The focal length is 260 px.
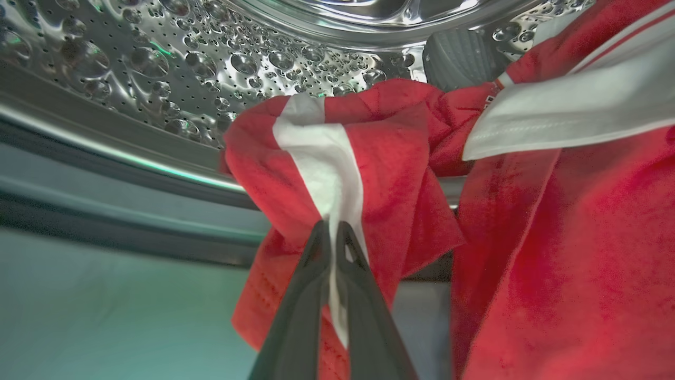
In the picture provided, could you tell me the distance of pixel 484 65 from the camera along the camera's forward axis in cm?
23.5
